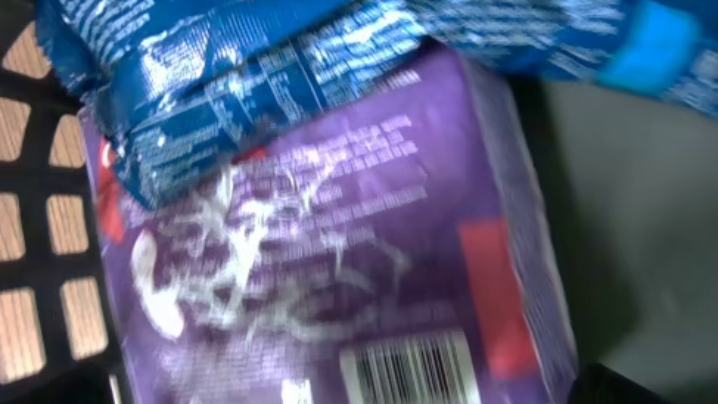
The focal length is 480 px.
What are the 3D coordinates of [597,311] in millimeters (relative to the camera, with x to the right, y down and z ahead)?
(75, 35, 153)

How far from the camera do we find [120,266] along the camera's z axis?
138 mm

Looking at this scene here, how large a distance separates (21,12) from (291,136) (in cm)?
8.0

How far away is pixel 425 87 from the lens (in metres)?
0.116

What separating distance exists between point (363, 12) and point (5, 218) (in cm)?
12.1

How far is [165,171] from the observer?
122 mm

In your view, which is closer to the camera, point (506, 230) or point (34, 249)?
point (506, 230)

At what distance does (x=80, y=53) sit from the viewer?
0.393ft

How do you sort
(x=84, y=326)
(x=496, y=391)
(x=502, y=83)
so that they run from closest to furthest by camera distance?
1. (x=496, y=391)
2. (x=502, y=83)
3. (x=84, y=326)

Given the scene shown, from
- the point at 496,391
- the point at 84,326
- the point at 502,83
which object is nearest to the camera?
the point at 496,391

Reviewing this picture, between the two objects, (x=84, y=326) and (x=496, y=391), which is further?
(x=84, y=326)

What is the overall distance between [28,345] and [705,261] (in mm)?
204

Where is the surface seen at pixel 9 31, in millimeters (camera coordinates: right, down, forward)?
(-95, -47, 127)

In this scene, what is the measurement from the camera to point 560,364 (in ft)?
0.388

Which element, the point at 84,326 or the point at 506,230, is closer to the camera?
the point at 506,230

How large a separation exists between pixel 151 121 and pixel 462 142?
75 millimetres

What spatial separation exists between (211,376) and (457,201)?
0.081 meters

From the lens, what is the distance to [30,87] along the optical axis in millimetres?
141

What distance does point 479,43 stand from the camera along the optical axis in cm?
11.3

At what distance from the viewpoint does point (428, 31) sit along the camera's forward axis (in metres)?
0.108

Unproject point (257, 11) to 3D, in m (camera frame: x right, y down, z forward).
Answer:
(-0.023, -0.043, 0.107)

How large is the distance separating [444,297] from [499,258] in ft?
0.051

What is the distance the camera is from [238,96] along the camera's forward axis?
112 mm
